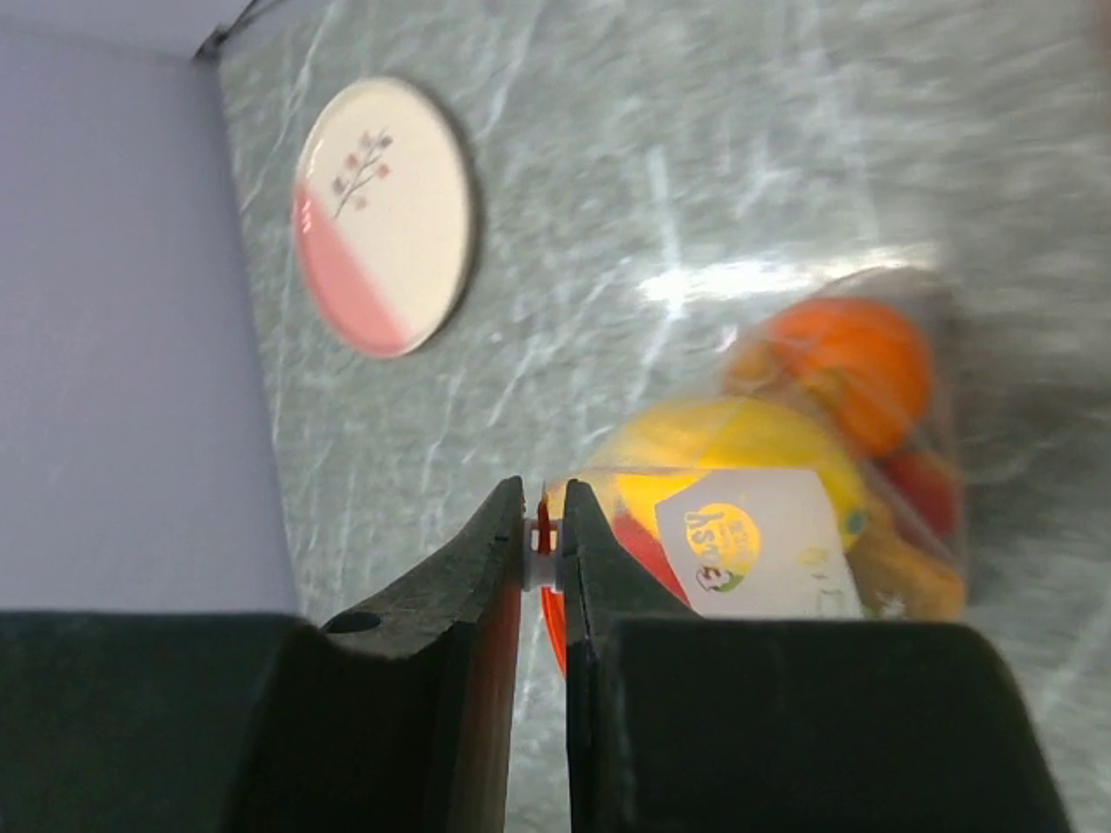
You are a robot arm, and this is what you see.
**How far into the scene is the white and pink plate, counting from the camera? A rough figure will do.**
53 cm

